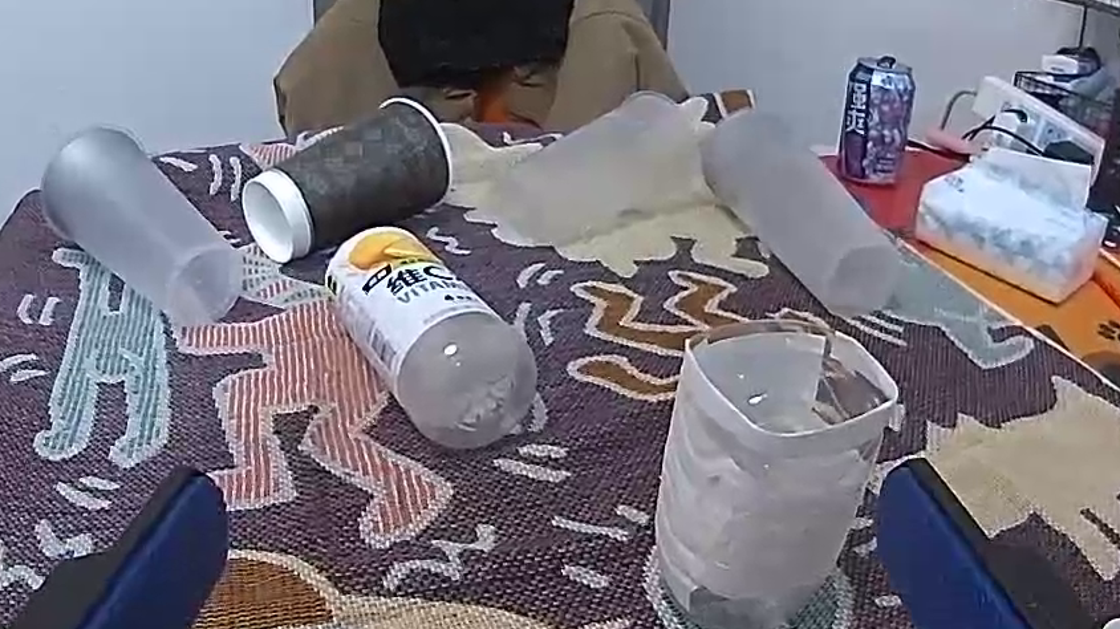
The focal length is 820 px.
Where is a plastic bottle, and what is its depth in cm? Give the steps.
Location: (455, 365)
Edges: (385, 379), (472, 292)
Span in pixels = sqrt((472 - 385)**2 + (379 - 292)**2) = 123 px
Actual span ~ 5.7 cm
Depth = focal length * actual span / span in pixels = 820 * 5.7 / 123 = 38.0 cm
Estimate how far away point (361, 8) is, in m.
1.179
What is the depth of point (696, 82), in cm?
200.4
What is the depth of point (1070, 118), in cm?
81.2
